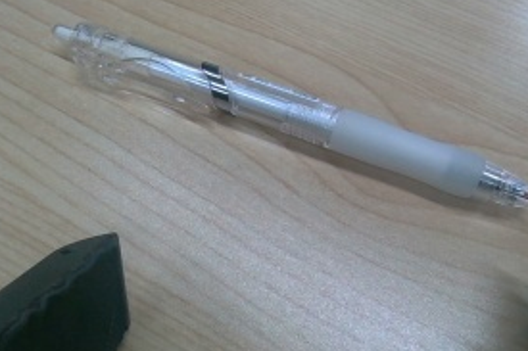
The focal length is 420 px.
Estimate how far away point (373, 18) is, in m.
0.143
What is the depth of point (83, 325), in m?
0.069
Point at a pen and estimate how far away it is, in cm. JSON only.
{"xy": [120, 64], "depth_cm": 12.6}
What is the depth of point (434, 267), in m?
0.102
